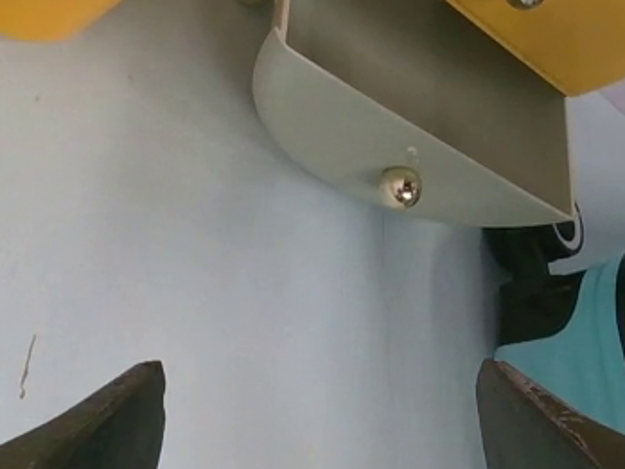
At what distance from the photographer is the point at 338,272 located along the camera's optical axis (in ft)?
1.303

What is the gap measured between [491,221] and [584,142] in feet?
0.952

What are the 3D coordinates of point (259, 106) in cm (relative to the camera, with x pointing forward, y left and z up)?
(32.0, 2.4, 5.7)

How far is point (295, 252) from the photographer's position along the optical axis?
1.246 feet

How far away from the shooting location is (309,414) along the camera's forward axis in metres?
0.357

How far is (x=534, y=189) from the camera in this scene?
1.315ft

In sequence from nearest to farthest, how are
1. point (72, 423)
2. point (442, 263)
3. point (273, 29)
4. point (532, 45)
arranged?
point (72, 423) → point (273, 29) → point (532, 45) → point (442, 263)

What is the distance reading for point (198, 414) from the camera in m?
0.316

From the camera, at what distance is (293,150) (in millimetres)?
349

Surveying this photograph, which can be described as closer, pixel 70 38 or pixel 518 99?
pixel 70 38

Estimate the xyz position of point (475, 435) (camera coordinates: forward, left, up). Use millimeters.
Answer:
(436, -103, -128)

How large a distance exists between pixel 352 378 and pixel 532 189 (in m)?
0.148

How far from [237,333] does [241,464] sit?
0.204 ft

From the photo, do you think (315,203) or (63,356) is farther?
(315,203)

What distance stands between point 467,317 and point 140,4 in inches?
10.78

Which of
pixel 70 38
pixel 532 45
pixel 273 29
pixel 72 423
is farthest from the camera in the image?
pixel 532 45

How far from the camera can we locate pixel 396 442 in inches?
15.38

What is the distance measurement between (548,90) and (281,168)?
0.569ft

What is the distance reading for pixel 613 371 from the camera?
0.389m

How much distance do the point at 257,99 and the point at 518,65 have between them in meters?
0.193

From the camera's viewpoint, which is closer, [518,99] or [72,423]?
[72,423]

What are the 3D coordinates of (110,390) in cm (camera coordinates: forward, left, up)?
(12.1, 3.5, -2.7)

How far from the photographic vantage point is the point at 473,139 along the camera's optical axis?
16.39 inches
